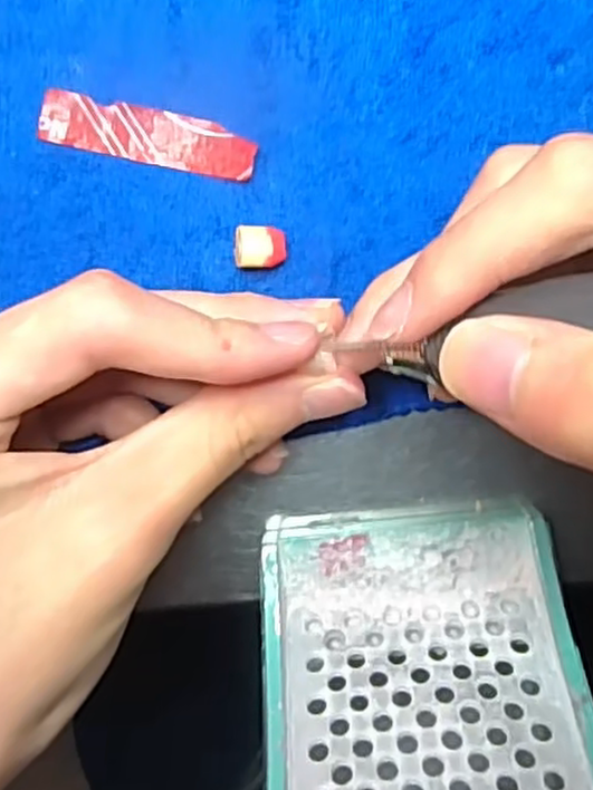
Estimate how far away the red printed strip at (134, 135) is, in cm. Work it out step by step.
Opposite edges: (38, 113), (256, 158)
Actual size ≈ 5.9 cm
Apparent size = √((256 - 38)² + (158 - 113)²) = 223 px
Focal length ≈ 780 px
Distance from the camera = focal length × actual size / apparent size = 780 × 5.9 / 223 = 20.6 cm
